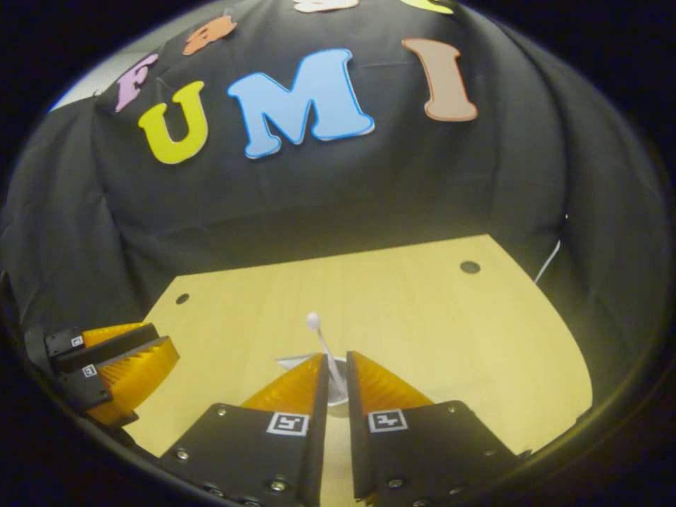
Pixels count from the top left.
In this picture, how far from the camera is pixel column 303, row 147?
a: 22 cm b: 98 cm c: 205 cm d: 47 cm
d
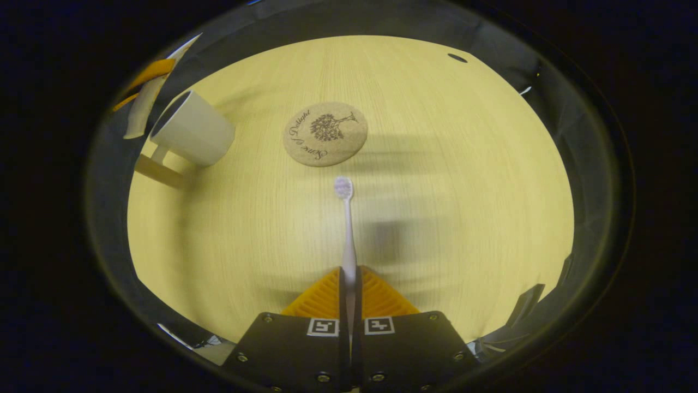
In this picture, how far from the camera is pixel column 437, row 257?
a: 7 cm b: 14 cm c: 29 cm
b
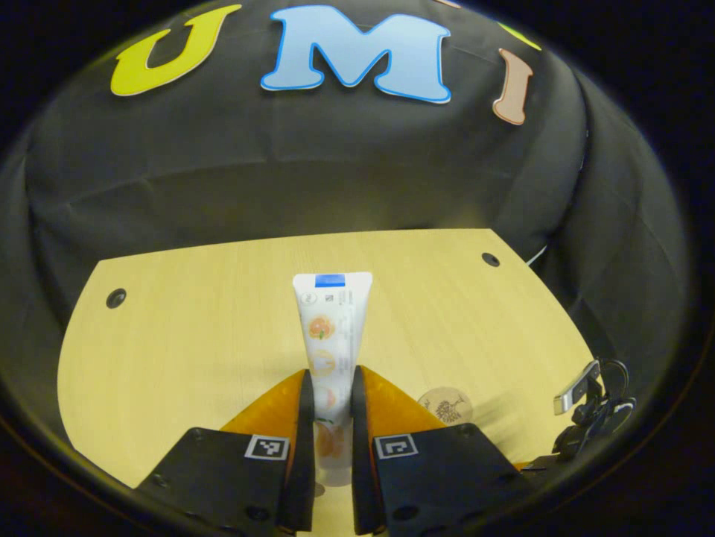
In this picture, how far from the camera is pixel column 287, row 423?
a: 8 cm b: 5 cm
a
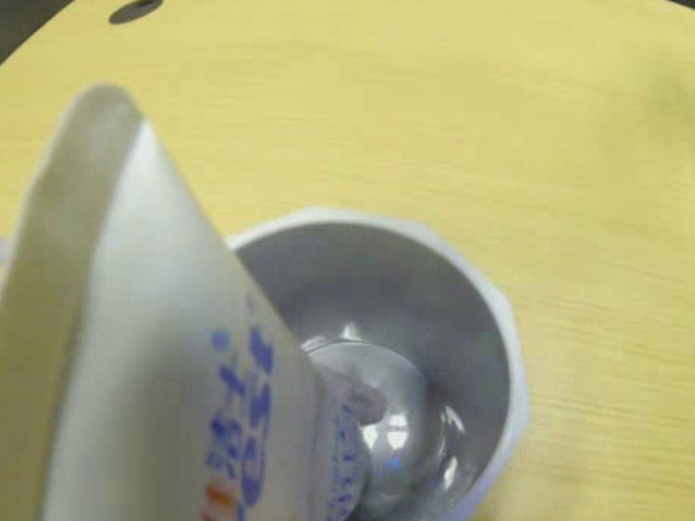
In this picture, how far from the camera is pixel column 560, row 325?
a: 21 cm b: 3 cm c: 5 cm d: 10 cm
a
